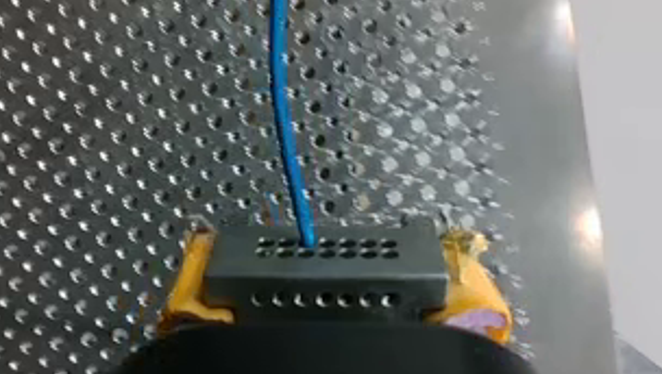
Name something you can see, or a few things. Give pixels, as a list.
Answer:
- black connector (323, 268)

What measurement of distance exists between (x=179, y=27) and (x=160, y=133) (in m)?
0.066

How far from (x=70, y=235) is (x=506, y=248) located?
26.9 cm

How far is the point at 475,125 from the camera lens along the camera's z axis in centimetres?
39.5

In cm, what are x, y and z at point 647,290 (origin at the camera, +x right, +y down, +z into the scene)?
(19.0, 6.2, 39.2)

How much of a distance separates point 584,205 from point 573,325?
72mm

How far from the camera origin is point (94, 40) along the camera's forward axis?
409mm

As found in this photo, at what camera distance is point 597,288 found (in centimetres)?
39.0

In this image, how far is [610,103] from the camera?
1.297ft

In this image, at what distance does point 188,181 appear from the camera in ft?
1.322

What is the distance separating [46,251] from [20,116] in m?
0.085

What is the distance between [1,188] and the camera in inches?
16.30

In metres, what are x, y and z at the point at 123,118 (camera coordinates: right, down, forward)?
(-0.128, -0.042, 0.407)

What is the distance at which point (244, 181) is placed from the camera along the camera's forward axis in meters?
0.401

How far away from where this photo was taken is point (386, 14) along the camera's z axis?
15.57 inches
